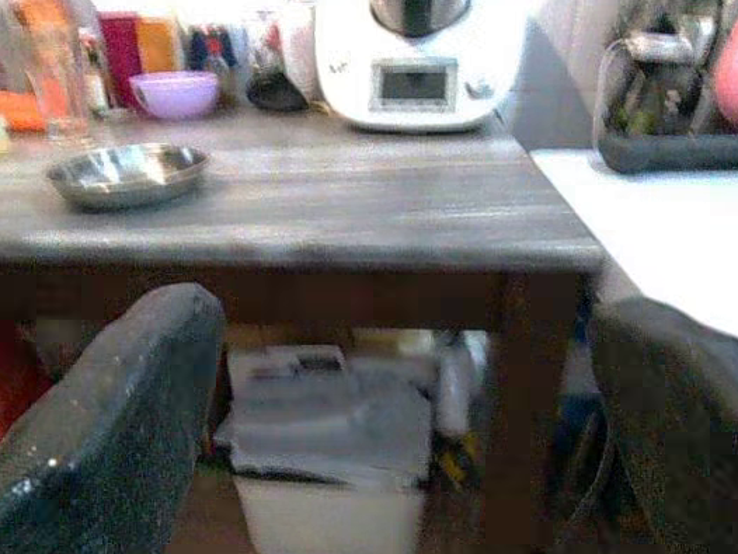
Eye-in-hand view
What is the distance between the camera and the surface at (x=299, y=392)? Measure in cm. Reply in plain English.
Looking through the camera, the surface at (x=299, y=392) is about 99.4 centimeters away.
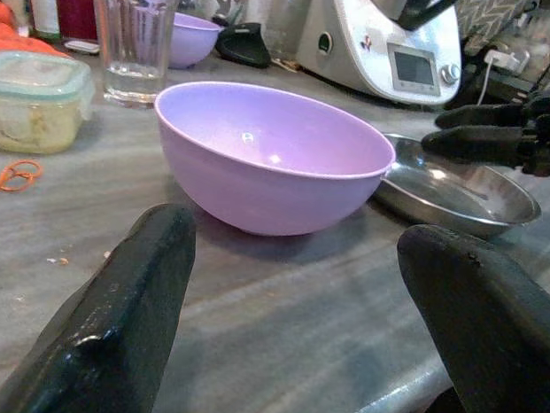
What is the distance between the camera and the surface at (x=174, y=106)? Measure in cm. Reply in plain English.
Looking through the camera, the surface at (x=174, y=106) is about 22.0 centimeters away.
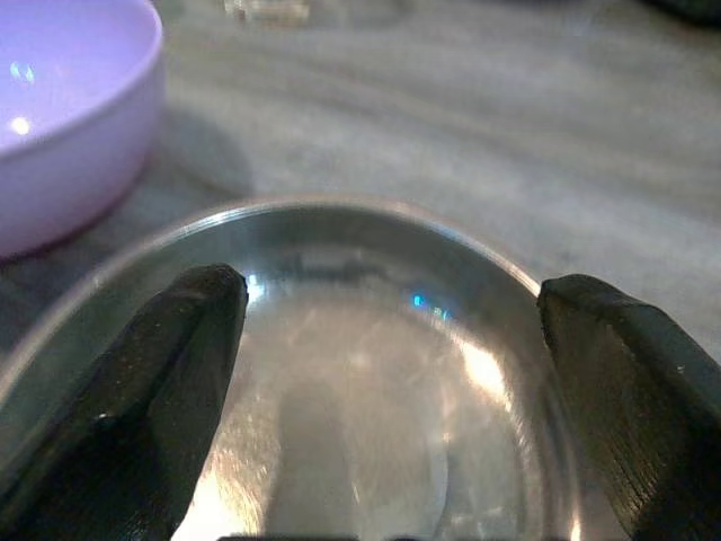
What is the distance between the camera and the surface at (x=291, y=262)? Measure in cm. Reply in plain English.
Looking through the camera, the surface at (x=291, y=262) is about 14.7 centimeters away.
